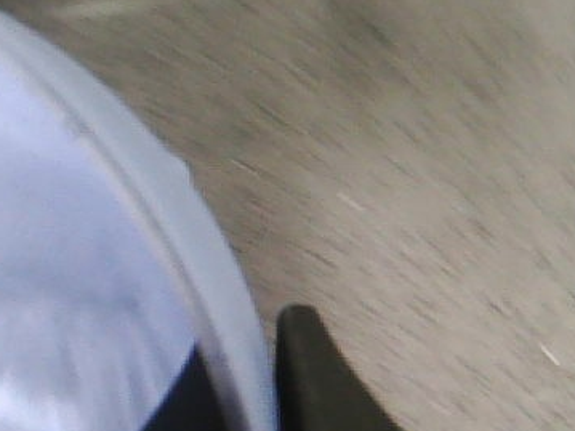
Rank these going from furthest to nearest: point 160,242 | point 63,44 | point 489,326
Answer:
point 63,44 → point 489,326 → point 160,242

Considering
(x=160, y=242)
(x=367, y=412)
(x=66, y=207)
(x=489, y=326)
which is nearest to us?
(x=367, y=412)

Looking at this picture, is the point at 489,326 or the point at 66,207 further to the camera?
the point at 489,326

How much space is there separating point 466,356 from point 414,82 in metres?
0.092

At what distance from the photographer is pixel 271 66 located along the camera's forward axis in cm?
28.2

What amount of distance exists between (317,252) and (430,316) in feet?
0.141

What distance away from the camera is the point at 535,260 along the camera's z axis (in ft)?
0.837

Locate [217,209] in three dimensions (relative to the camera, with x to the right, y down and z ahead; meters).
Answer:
(-0.026, -0.002, 0.284)

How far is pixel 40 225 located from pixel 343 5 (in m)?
0.164

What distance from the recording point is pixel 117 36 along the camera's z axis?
0.973 ft

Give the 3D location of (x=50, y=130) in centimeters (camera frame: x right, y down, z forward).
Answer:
(-4.2, -1.5, 13.7)

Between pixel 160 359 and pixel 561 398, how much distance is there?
0.504 feet

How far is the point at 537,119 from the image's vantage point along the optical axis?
0.259 metres

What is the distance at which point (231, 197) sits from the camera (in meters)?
0.283

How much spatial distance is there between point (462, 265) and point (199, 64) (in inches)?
4.67

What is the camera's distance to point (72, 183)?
14.2cm

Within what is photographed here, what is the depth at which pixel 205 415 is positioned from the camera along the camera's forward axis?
0.282 ft

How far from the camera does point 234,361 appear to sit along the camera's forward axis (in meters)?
0.098

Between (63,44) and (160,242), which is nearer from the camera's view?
(160,242)

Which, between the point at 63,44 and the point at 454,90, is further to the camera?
the point at 63,44

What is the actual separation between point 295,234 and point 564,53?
0.354ft

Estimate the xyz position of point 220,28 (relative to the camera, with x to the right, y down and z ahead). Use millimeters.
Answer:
(-25, -70, 287)

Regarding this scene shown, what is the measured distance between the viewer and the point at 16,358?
0.158 m
